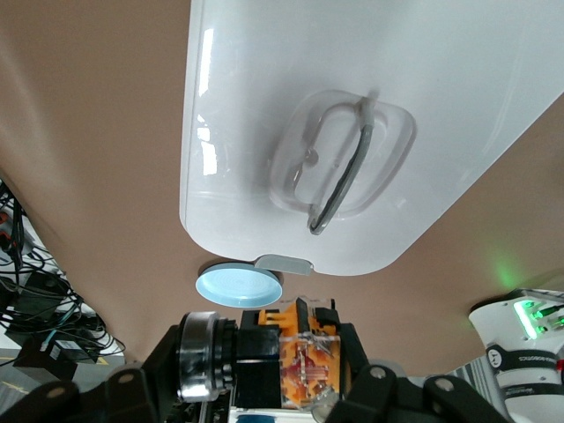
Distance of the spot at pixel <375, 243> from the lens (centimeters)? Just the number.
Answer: 34.5
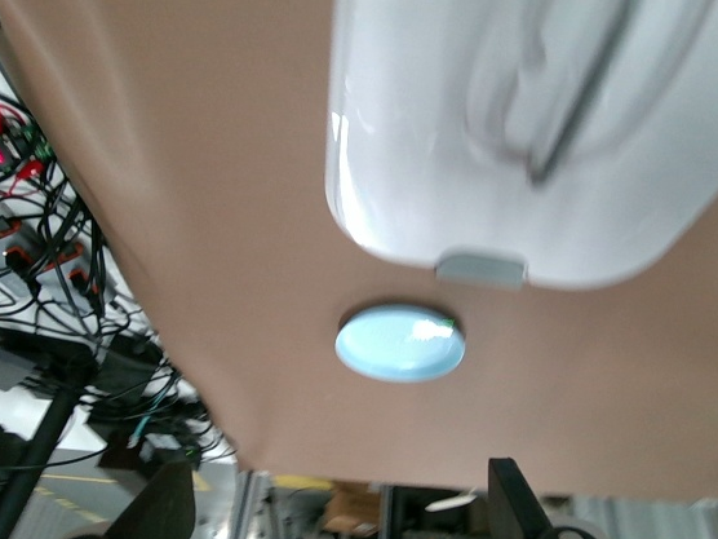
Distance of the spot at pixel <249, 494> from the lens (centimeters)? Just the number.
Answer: 121.2
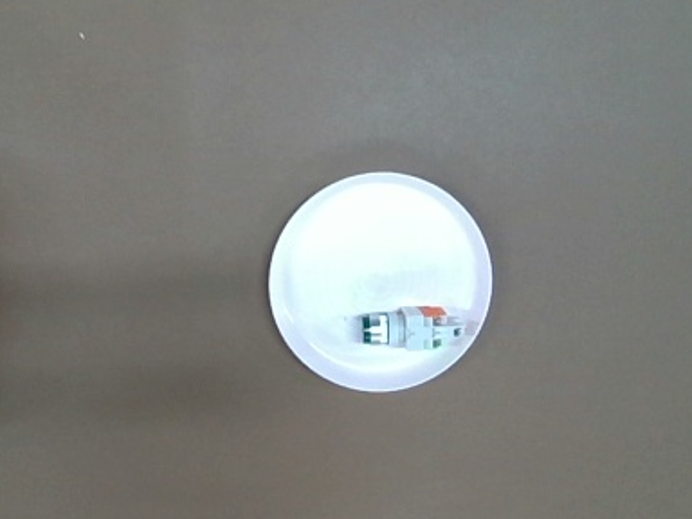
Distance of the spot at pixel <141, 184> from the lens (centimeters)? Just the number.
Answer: 58.1
